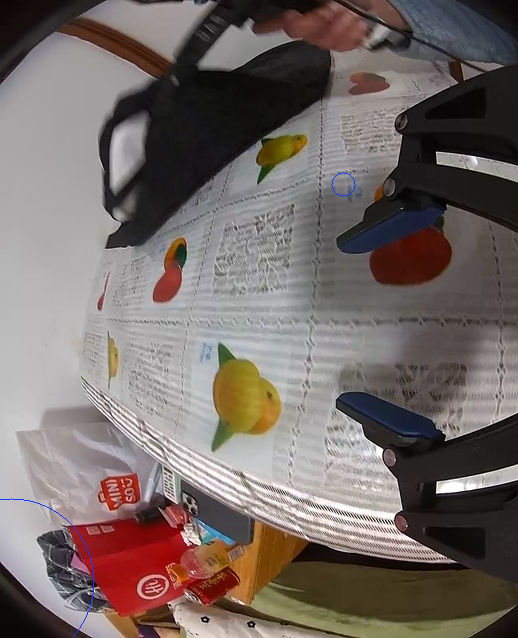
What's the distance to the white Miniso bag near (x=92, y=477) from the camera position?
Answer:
About 286 mm
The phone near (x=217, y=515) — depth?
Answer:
About 268 mm
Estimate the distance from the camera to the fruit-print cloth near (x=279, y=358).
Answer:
About 155 mm
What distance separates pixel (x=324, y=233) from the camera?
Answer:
About 154 mm
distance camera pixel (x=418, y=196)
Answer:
About 62 mm
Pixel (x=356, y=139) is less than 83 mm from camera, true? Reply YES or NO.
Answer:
NO
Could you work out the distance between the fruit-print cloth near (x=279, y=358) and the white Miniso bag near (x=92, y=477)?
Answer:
About 449 mm
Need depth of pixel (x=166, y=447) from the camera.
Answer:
About 201 mm
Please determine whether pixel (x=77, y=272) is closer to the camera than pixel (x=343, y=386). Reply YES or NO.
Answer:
NO
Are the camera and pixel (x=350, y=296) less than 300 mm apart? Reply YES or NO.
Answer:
YES
